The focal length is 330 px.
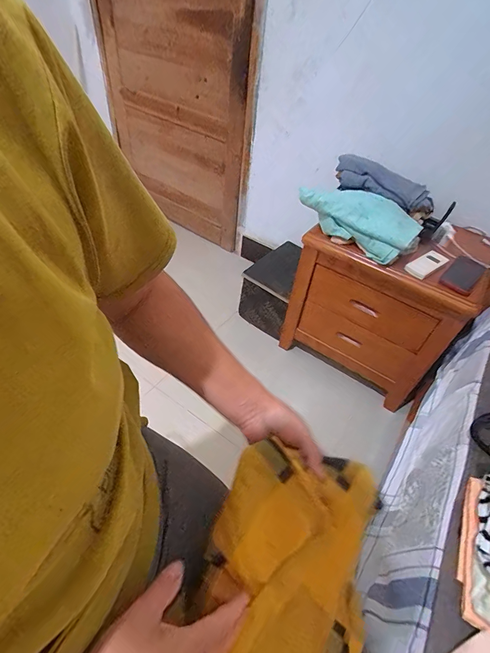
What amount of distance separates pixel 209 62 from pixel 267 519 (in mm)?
1540

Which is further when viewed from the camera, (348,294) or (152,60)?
(152,60)

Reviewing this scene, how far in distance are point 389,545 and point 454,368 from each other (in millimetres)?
458

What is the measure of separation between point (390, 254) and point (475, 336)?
301 millimetres

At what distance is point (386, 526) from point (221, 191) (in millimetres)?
1458

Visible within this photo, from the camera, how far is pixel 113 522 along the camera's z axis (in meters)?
0.241

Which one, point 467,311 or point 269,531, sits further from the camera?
point 467,311

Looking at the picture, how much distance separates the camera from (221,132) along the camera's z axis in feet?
4.643

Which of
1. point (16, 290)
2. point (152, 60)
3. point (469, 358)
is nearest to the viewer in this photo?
point (16, 290)

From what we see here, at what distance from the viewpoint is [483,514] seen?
441 millimetres

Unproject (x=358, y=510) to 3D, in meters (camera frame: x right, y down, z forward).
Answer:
(0.127, 0.205, 0.373)

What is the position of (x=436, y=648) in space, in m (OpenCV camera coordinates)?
(0.217, 0.365, 0.379)

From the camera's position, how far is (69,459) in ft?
0.583

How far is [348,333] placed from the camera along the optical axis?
3.517 ft

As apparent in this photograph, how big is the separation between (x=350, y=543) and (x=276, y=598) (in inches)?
3.82

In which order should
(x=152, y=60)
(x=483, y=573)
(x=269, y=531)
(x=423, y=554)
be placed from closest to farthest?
1. (x=269, y=531)
2. (x=483, y=573)
3. (x=423, y=554)
4. (x=152, y=60)

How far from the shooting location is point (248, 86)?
1256 millimetres

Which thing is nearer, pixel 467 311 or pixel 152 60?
pixel 467 311

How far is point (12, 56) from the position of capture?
151mm

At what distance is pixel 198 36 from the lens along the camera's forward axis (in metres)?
1.251

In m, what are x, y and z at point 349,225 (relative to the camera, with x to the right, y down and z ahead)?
(0.274, -0.263, 0.876)

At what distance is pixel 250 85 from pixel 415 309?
3.355ft

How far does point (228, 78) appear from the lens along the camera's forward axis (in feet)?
4.170
